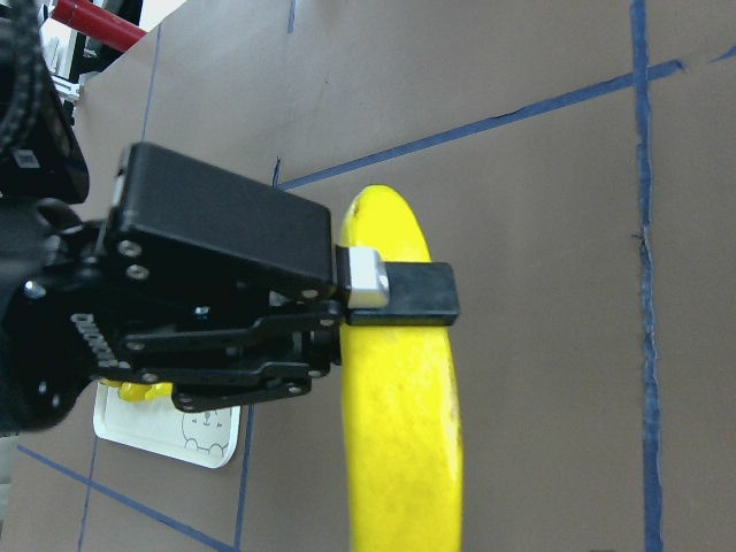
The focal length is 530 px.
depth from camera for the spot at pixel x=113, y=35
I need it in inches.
roughly 44.2 in
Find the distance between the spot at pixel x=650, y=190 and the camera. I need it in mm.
roughly 338 mm
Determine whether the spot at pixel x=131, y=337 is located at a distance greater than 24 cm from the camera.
no
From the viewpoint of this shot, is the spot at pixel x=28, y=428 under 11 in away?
yes
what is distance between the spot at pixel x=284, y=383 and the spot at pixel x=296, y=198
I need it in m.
roughly 0.077 m
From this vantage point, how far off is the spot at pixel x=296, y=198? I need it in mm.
roughly 183 mm
